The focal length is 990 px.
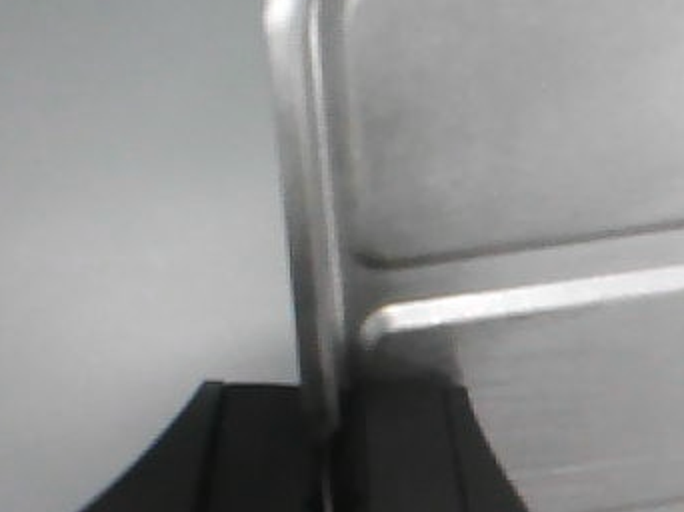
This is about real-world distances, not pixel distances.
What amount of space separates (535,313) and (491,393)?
1.2cm

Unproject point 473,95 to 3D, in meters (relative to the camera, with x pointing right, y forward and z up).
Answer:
(0.015, 0.116, 0.019)

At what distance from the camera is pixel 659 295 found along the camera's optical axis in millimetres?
123

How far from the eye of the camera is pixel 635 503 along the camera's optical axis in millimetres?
137

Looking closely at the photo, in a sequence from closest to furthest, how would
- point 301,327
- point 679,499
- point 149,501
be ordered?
point 149,501 < point 301,327 < point 679,499

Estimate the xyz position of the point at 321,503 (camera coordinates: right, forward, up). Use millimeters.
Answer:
(-2, 100, -25)

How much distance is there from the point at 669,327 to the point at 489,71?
1.57 inches

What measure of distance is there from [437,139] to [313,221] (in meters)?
0.019

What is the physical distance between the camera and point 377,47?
11.1 cm

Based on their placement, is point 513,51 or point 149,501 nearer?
point 149,501

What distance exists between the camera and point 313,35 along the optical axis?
4.20 inches

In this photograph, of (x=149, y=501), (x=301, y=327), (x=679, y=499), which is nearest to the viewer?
(x=149, y=501)

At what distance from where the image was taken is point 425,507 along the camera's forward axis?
89 millimetres

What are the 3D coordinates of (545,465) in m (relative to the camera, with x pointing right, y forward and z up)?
(0.027, 0.132, -0.028)

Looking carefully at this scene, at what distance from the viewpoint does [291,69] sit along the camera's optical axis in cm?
10.4

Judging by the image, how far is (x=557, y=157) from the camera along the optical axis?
0.119m

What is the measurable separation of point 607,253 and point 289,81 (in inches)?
1.81

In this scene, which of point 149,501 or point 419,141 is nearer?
point 149,501

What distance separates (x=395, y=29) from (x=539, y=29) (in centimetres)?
1.7

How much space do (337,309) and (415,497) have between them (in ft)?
0.094

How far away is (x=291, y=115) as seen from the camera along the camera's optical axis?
10.4cm

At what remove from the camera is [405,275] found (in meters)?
0.120
